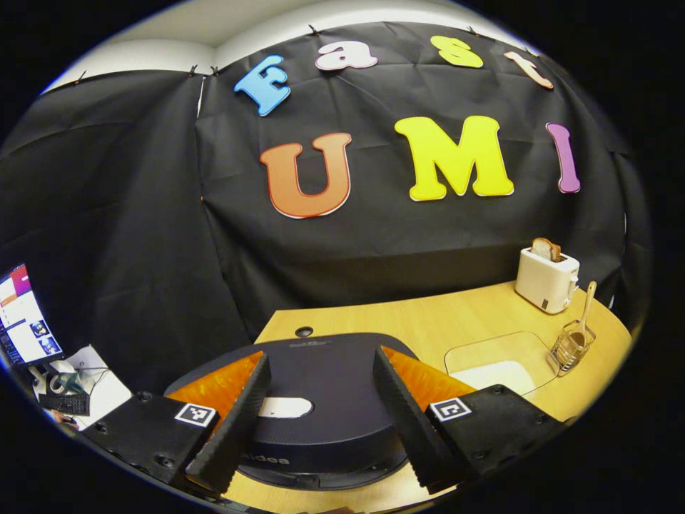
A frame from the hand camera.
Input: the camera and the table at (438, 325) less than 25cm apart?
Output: No.
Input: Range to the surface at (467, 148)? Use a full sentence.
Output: The camera is separated from the surface at (467, 148) by 51.3cm.
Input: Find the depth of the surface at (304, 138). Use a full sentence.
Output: The depth of the surface at (304, 138) is 66.0cm.
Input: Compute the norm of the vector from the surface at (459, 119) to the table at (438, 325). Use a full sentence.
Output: The direct distance between the surface at (459, 119) and the table at (438, 325) works out to 67.0cm.
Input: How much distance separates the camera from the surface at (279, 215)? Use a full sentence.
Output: The surface at (279, 215) lies at roughly 71.5cm from the camera.
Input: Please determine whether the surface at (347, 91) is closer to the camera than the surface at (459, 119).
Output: No.
